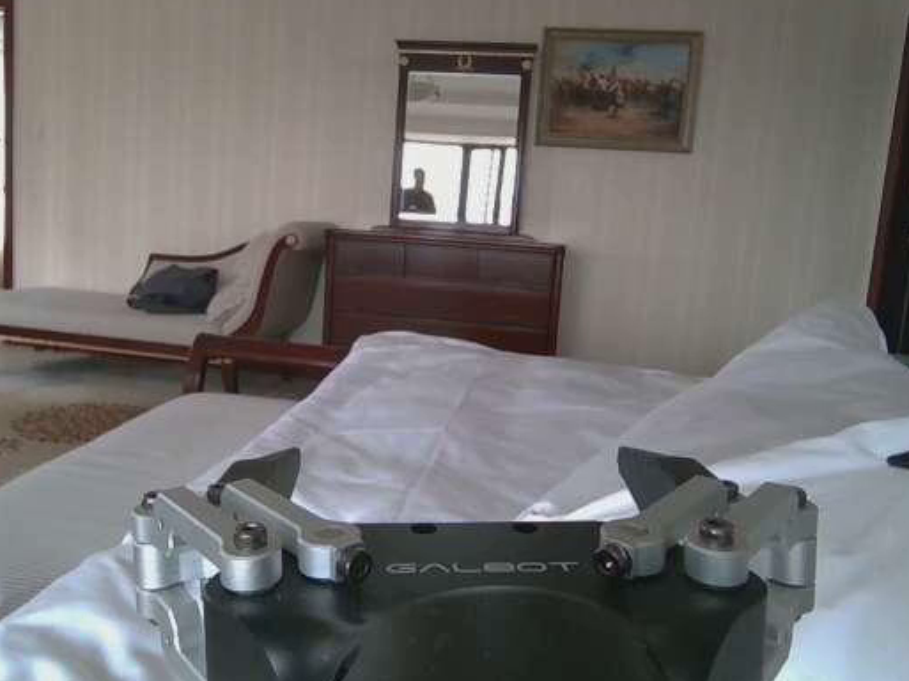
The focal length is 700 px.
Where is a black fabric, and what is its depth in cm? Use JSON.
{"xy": [174, 288], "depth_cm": 350.0}
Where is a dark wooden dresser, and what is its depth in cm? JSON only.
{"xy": [488, 291], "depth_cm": 335.4}
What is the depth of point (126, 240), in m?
4.126
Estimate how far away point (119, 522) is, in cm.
110.2
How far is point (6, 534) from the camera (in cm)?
105.6
